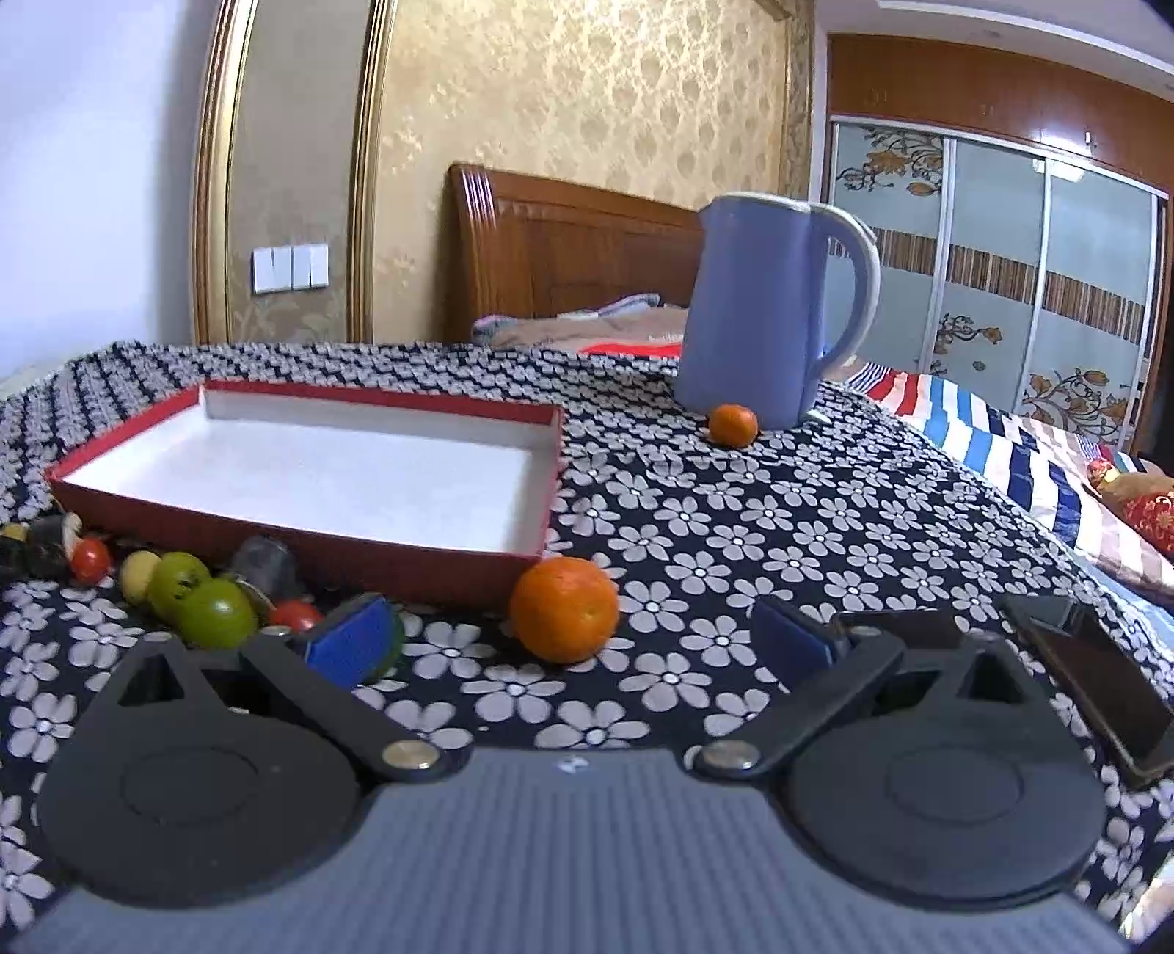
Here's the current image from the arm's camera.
Q1. Which way in the image, up or down, should the robot move the orange located at column 563, row 607 to put it at the jug?
A1. up

Q2. right or left: where does the jug have to go to get to the orange located at column 563, row 607?
A2. left

Q3. Is the orange located at column 563, row 607 narrow enough for fingers limited to a 90 millimetres opening? Yes or no?
A3. yes

Q4. Destination is the orange located at column 563, row 607. Moving the jug there: closer to the camera or farther from the camera?
A4. closer

